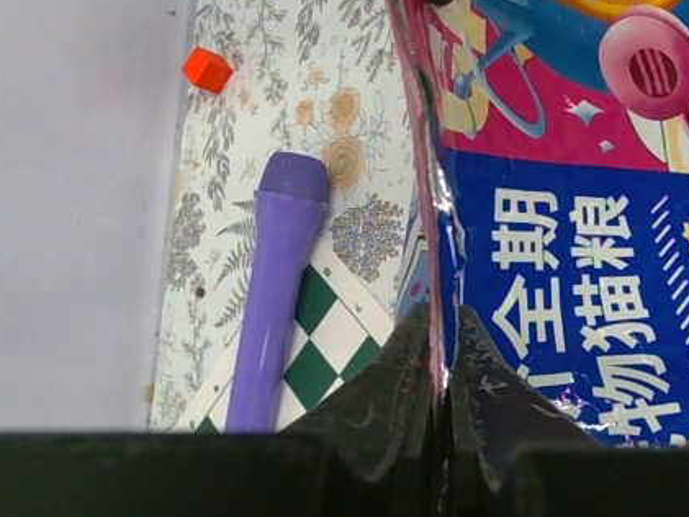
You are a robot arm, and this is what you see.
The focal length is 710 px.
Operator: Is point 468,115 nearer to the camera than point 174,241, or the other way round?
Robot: point 468,115
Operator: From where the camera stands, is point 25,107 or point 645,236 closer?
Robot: point 645,236
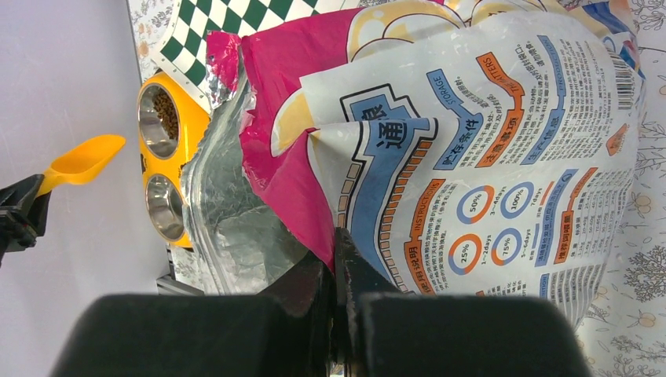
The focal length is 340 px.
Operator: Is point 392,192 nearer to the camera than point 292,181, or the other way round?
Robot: point 292,181
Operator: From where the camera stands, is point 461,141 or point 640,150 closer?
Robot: point 461,141
